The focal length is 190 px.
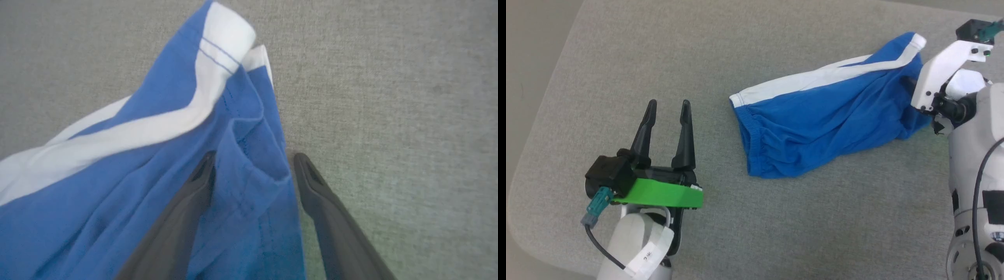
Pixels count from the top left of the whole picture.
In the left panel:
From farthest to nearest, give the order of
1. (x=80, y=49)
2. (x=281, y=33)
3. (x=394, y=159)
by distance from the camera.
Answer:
(x=80, y=49)
(x=281, y=33)
(x=394, y=159)

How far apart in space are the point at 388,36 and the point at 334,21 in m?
0.03

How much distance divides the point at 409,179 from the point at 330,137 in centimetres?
4.5

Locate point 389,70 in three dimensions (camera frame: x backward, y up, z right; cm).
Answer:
(-11.0, 4.0, 8.2)

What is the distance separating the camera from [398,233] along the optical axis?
3.81 inches

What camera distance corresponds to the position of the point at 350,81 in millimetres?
113

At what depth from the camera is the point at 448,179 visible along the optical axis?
9.5cm

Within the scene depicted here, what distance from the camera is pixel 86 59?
0.16 meters

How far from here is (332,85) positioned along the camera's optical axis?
4.51 inches

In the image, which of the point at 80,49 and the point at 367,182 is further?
the point at 80,49

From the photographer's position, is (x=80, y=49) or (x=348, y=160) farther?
(x=80, y=49)

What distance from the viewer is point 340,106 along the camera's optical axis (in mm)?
112

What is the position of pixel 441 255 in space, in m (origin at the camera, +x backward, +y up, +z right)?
(-0.091, -0.059, 0.097)

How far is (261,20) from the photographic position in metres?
0.13

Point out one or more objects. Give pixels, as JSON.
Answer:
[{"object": "garment", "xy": [116, 194]}]

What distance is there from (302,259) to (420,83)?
116mm

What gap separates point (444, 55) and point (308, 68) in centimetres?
7.6

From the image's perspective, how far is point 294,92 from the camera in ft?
0.39
